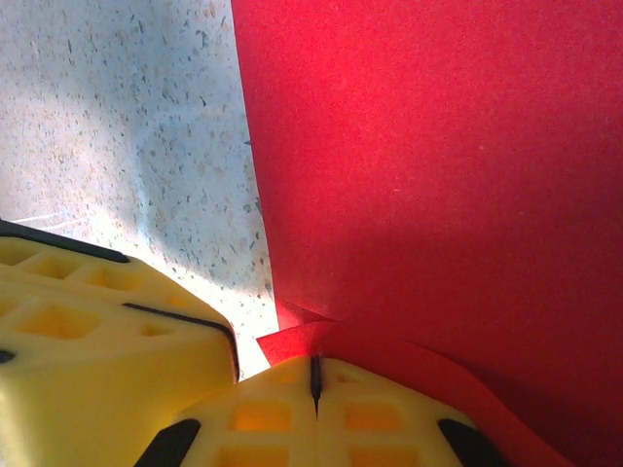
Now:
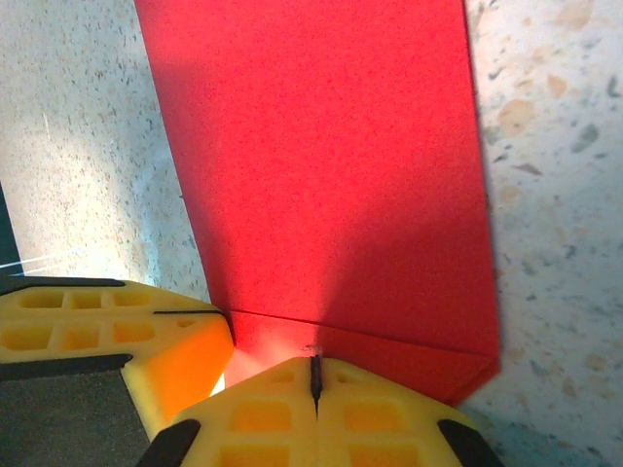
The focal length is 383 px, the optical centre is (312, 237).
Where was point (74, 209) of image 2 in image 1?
[73, 163]
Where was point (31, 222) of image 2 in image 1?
[15, 178]
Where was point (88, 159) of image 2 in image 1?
[95, 97]
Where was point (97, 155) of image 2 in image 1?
[110, 91]
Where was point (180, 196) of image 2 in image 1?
[246, 141]
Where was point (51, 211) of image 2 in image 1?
[41, 166]
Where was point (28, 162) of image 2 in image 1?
[12, 107]
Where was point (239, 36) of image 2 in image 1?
out of view
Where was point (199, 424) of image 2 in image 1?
on the gripper
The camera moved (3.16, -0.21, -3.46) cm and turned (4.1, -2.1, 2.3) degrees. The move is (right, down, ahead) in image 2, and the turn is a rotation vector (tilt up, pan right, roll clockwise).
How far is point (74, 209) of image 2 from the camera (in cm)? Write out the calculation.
Same point in image 1: (73, 163)
Lens distortion: small
With the camera's turn undone = (73, 163) rotated by (-4.1, 2.1, -2.3) degrees = (92, 201)
Shift in x = 92 − 74 = 18 px
Pixels from centre = 92 − 312 = -220 px
Depth = (focal length × move right − pixels from centre × move ahead) / shift = (383 × 3.16 − (-220) × (-3.46)) / 18 = (1210.28 − 761.2) / 18 = 449.08 / 18 = 24.9 cm
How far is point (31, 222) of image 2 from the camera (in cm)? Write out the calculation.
Same point in image 1: (15, 178)
Lens distortion: small
With the camera's turn undone = (15, 178) rotated by (-4.1, 2.1, -2.3) degrees = (37, 218)
Shift in x = 37 − 31 = 6 px, too small to triangulate
Estimated depth ≈ 38.3 cm
